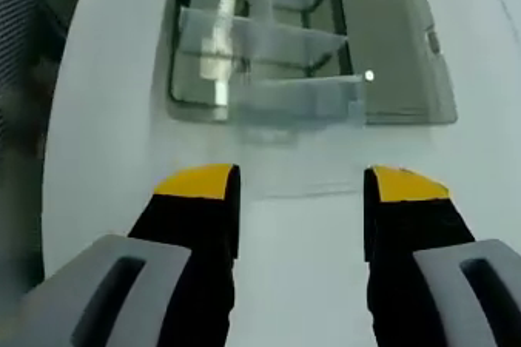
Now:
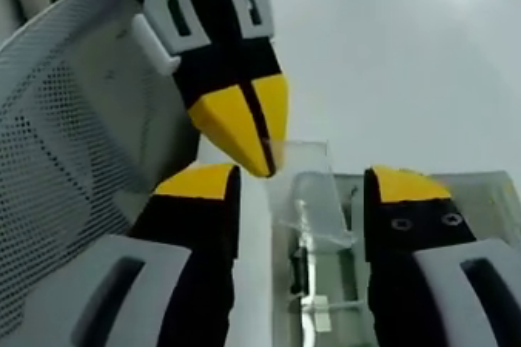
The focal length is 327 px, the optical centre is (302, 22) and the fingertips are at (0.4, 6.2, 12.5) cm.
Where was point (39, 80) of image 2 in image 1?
out of view
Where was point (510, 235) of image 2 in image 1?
[416, 35]
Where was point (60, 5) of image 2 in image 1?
out of view
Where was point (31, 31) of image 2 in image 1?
out of view
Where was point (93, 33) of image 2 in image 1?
out of view
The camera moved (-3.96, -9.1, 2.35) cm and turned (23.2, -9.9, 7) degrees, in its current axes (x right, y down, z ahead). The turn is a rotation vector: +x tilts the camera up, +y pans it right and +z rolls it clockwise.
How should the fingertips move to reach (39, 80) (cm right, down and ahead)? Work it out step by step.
Same point in image 1: out of view, so can't triangulate
Depth ≈ 15.5 cm
Right of the camera ≈ -16.7 cm
Down from the camera ≈ 3.7 cm
From the fingertips = (right, down, depth) − fingertips = (-16.7, 3.7, 15.5) − (0.4, 6.2, 12.5) = (-17.1, -2.5, 3.0) cm
Between the fingers? no
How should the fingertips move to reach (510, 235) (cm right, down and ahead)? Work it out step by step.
Same point in image 1: (416, 35)
Lens distortion: too large to triangulate
Depth ≈ 21.3 cm
Right of the camera ≈ 19.7 cm
Down from the camera ≈ 20.1 cm
From the fingertips = (right, down, depth) − fingertips = (19.7, 20.1, 21.3) − (0.4, 6.2, 12.5) = (19.3, 13.9, 8.8) cm
Between the fingers? no
